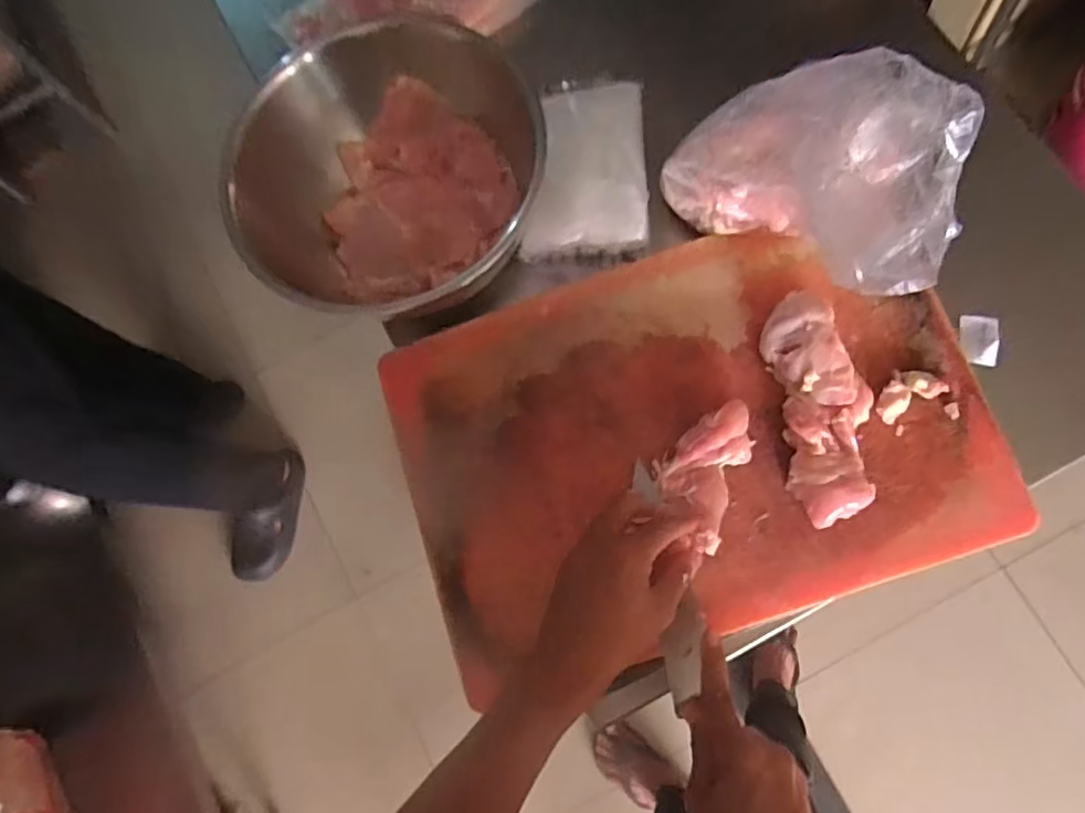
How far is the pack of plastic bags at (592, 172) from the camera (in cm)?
59.9
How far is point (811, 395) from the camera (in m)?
0.506
